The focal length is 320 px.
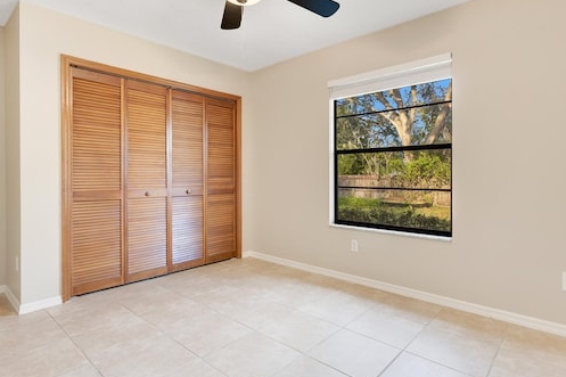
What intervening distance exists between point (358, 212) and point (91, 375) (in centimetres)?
259

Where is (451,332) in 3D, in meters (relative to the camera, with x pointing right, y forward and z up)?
(1.18, 2.23, -1.00)

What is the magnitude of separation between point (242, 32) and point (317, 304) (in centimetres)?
263

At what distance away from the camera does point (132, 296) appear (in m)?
2.97

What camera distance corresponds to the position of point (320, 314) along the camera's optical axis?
256cm

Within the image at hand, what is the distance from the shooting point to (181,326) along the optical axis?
2379mm

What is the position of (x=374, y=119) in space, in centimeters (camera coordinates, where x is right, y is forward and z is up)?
(95, 327, 72)

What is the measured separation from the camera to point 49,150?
2.77 meters

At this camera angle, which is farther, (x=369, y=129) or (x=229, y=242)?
(x=229, y=242)

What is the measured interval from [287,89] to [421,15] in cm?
167

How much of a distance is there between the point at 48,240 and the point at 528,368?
3.57 m

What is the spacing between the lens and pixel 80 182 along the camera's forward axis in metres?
2.96

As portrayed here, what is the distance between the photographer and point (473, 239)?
99.8 inches

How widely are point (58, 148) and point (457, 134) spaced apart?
3.38 metres

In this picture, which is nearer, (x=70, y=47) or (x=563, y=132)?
(x=563, y=132)

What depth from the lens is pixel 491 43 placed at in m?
2.40

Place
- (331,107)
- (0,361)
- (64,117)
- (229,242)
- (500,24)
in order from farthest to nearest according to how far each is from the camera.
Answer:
1. (229,242)
2. (331,107)
3. (64,117)
4. (500,24)
5. (0,361)

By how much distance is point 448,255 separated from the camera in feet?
8.76

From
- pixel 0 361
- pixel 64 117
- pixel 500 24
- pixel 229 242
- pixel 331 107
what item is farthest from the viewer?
pixel 229 242

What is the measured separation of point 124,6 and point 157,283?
8.42ft

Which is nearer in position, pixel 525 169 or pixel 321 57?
pixel 525 169

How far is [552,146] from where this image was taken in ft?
7.12

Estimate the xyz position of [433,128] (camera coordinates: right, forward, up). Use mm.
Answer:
(1368, 2852, 549)
